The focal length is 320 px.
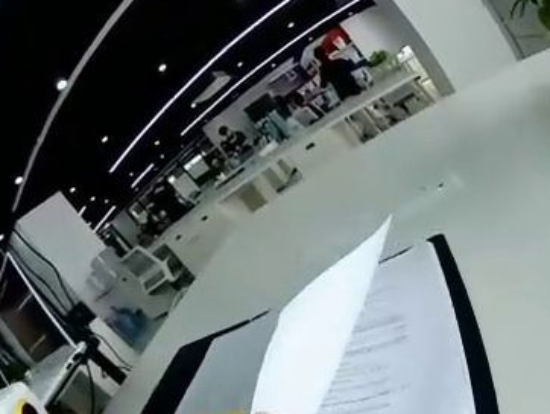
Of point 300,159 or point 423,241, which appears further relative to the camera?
point 300,159

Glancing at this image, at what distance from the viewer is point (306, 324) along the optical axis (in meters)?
0.150

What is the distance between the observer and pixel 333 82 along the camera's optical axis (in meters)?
4.344

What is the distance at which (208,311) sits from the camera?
622 mm

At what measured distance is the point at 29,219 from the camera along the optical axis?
370.5cm

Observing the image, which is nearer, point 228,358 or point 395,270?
point 395,270

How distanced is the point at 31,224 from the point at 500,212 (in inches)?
198.72

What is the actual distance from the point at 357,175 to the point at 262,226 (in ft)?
1.102

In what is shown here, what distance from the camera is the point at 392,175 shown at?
61.5 centimetres

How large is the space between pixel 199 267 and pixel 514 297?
116.30 inches

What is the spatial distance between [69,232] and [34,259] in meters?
0.688

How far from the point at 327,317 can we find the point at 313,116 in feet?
12.322

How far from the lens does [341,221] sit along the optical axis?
58.7 cm

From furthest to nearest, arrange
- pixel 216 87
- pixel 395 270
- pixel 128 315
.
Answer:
pixel 216 87
pixel 128 315
pixel 395 270

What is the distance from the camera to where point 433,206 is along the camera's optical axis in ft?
1.357

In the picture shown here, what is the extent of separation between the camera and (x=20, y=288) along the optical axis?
0.495 metres

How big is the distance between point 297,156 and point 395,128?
1560mm

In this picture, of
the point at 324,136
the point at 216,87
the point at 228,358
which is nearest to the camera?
the point at 228,358

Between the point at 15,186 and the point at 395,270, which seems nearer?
the point at 395,270

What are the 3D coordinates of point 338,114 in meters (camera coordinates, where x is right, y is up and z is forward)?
(0.534, 0.789, 2.609)

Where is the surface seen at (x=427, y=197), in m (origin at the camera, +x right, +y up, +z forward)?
(0.229, 0.024, 0.447)

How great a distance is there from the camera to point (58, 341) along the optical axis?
1.679ft

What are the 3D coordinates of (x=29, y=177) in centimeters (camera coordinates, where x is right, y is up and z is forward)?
(-323.9, 59.4, 340.5)
